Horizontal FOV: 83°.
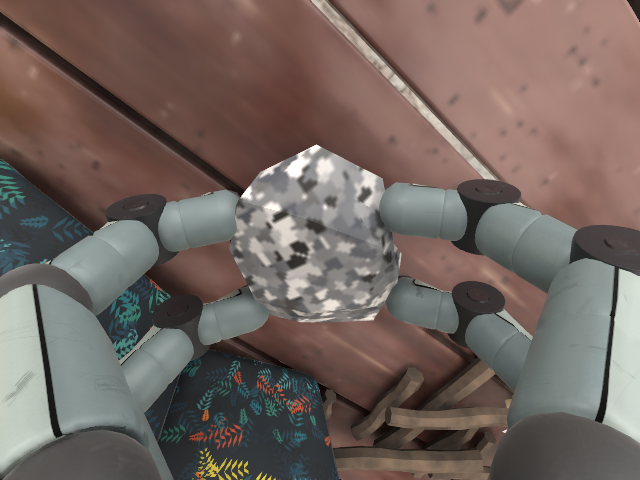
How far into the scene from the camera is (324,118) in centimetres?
14.9

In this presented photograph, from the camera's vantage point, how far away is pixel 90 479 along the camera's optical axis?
0.040 metres

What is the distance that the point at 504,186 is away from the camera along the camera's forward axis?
0.100 metres

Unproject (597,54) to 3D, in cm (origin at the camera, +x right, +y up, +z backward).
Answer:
(10.6, 7.1, -13.8)

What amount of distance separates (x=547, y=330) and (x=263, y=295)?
0.270 ft

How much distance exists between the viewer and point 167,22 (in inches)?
5.16

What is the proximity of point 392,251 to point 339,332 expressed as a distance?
0.111 m

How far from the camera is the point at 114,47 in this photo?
0.135 metres

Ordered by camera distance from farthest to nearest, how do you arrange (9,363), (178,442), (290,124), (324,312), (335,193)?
(178,442) > (290,124) > (324,312) > (335,193) > (9,363)

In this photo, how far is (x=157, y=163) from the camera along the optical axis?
6.23 inches

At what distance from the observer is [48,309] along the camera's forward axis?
6.3 cm

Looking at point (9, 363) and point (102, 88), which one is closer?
point (9, 363)

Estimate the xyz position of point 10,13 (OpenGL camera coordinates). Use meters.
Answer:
(-0.110, 0.080, -0.129)

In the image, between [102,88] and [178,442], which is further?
[178,442]

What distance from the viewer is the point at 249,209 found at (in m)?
0.103

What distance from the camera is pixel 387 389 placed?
0.239 m

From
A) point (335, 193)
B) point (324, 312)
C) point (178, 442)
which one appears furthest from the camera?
point (178, 442)

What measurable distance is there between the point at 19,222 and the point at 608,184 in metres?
0.250

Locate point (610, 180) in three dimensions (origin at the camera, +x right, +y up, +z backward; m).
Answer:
(0.132, 0.027, -0.165)

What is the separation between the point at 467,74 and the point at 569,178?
7.0 cm

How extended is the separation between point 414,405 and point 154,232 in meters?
0.218

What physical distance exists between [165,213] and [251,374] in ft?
0.458

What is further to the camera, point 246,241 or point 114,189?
point 114,189
